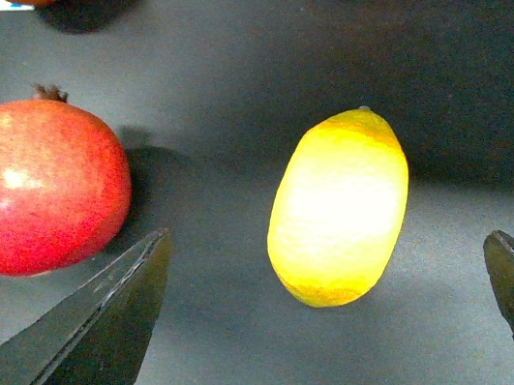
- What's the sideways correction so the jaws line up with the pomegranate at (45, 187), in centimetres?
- Close to 10.3 centimetres to the left.
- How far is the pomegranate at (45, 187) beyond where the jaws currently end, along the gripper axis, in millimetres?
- 46 millimetres more.
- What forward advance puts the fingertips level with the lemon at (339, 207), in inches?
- About 1.2 inches, forward only.
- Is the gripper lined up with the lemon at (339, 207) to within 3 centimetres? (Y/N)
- Y
